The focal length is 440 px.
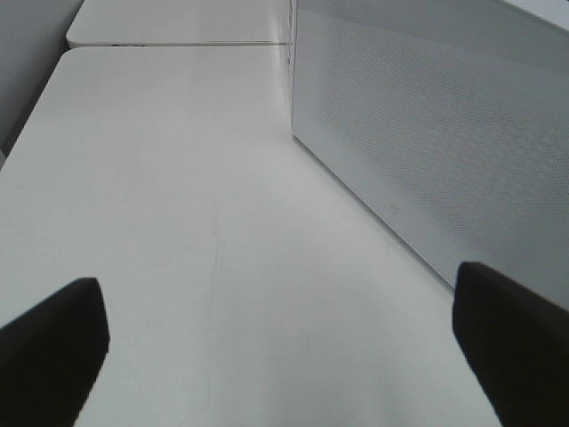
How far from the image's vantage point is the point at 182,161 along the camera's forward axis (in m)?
0.518

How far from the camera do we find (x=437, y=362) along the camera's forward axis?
1.173ft

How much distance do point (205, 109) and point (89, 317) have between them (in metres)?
0.497

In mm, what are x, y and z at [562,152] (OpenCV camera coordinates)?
(163, -24, 259)

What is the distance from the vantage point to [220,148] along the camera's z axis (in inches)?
20.99

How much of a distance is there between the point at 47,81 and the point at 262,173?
40.3cm

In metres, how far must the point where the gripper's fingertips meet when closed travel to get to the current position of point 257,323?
0.273

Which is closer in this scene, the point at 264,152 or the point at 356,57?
the point at 356,57

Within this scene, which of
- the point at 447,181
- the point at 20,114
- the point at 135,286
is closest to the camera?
the point at 447,181

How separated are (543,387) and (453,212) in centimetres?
28.4

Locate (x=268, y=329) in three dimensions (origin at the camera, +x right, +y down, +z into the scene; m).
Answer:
(-0.012, 0.116, 0.377)

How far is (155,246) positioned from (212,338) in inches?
4.56

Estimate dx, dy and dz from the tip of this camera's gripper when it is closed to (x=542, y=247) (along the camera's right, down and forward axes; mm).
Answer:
(174, 4, 176)

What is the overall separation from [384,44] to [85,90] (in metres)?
0.446

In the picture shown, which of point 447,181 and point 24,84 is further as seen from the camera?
point 24,84

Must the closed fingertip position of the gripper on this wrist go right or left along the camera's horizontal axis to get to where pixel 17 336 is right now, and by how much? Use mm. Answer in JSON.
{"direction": "left", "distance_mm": 52}

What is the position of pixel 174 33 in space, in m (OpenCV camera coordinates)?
(-0.176, -0.262, 0.720)

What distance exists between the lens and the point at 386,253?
16.84 inches

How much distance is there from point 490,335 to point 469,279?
14 mm

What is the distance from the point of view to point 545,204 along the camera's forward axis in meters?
0.282

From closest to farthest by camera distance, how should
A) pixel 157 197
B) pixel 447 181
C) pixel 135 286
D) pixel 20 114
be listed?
pixel 447 181
pixel 135 286
pixel 157 197
pixel 20 114

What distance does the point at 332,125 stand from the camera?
453mm

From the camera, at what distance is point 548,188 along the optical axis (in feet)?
0.906

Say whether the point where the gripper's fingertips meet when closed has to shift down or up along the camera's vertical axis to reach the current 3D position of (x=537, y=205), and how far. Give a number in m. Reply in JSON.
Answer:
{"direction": "up", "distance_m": 0.024}

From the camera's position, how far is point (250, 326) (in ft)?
1.244

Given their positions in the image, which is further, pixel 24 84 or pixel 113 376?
pixel 24 84

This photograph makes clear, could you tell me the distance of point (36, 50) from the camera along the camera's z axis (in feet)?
2.162
